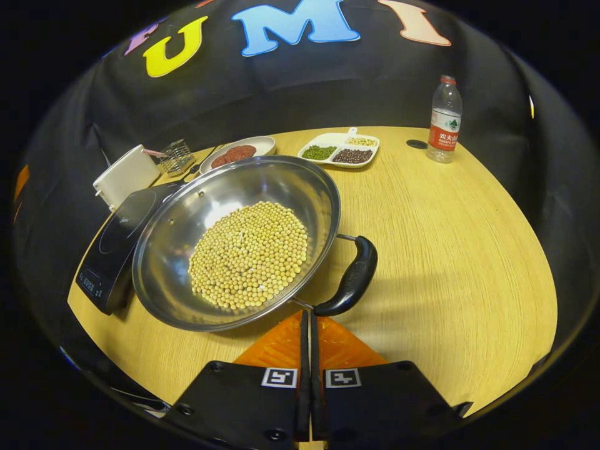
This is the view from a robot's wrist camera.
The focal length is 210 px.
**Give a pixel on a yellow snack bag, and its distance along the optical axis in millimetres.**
No yellow snack bag visible

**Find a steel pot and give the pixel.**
column 177, row 231

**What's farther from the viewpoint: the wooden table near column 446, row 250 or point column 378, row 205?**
Point column 378, row 205

